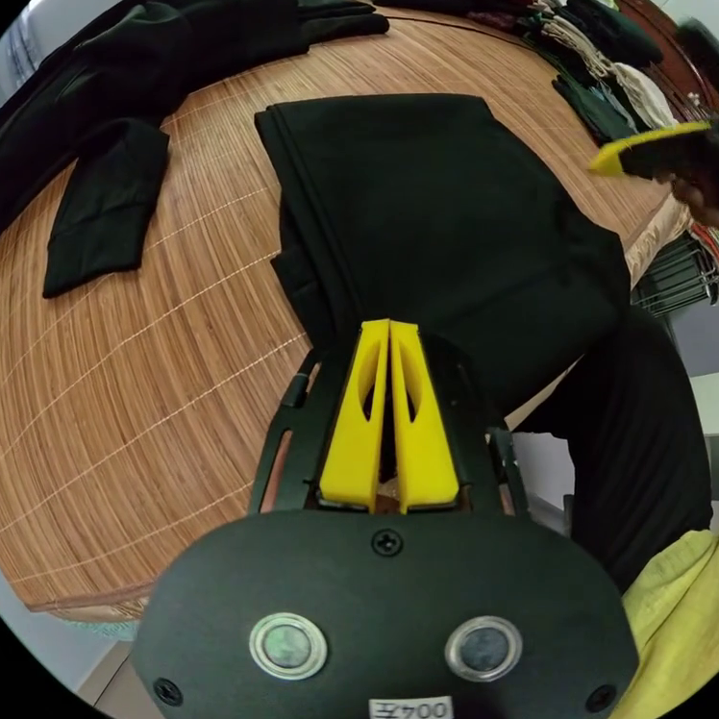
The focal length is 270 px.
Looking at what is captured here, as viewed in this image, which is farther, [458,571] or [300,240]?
[300,240]

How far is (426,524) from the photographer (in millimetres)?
52

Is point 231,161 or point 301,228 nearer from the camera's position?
point 301,228

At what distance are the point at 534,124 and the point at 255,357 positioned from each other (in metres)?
0.541

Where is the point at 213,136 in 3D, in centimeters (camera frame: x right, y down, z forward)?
(-16.6, -23.2, 20.8)

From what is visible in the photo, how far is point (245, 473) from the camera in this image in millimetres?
176

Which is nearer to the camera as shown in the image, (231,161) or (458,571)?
(458,571)

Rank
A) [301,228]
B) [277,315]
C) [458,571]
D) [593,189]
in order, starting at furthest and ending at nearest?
[593,189] > [277,315] > [301,228] > [458,571]

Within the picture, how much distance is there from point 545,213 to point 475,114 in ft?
0.441

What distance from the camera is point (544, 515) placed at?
42.6cm

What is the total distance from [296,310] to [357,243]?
0.190ft

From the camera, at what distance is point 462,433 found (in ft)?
0.246

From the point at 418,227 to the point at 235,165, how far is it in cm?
19.0

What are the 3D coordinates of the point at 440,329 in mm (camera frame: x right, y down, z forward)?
(53, -20, 173)

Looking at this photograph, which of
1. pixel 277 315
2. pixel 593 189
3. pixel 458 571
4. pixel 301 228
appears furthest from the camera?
pixel 593 189

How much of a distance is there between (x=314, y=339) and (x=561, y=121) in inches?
25.12

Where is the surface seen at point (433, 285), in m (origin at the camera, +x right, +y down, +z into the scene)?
(0.049, -0.050, 0.174)

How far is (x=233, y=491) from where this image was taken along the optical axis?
173mm

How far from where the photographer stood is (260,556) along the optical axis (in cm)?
4.8

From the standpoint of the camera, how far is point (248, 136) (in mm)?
213

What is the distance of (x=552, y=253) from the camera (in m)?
0.199

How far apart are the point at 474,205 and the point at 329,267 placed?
136 millimetres

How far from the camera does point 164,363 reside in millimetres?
179
